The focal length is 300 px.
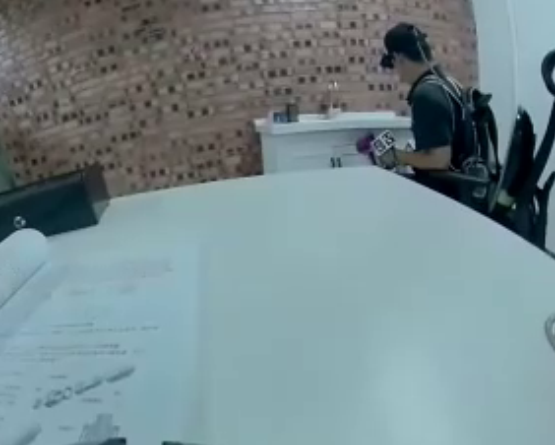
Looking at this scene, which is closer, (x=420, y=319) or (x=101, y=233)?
(x=420, y=319)

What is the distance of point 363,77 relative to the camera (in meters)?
2.129

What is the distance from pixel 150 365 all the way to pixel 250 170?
2.072m

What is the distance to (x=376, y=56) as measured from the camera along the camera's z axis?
2.102m

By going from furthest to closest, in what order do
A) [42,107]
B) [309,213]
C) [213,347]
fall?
[42,107], [309,213], [213,347]

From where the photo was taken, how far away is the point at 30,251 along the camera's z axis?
0.737 ft

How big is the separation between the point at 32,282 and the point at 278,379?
23.2 centimetres

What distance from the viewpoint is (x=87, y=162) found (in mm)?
1846

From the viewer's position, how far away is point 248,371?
0.151 m

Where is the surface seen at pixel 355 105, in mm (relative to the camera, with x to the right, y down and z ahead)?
(550, -788, 2172)

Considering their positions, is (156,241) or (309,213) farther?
(309,213)

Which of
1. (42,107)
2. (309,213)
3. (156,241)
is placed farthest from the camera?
(42,107)

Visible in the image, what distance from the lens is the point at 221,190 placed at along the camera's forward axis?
1.684 ft

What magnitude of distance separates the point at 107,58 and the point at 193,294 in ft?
6.904

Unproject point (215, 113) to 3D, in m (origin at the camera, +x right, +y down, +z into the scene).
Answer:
(-0.368, -0.727, 1.977)

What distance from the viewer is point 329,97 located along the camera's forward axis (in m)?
2.093

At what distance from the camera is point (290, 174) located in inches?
22.95

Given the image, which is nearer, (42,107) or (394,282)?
(394,282)

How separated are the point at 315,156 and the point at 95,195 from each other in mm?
1460

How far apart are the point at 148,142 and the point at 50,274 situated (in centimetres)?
190.8

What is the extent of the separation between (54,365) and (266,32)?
2206mm

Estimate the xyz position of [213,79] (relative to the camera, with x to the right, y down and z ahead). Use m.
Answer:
(-0.352, -0.930, 1.909)

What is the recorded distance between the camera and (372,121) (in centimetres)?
173.8
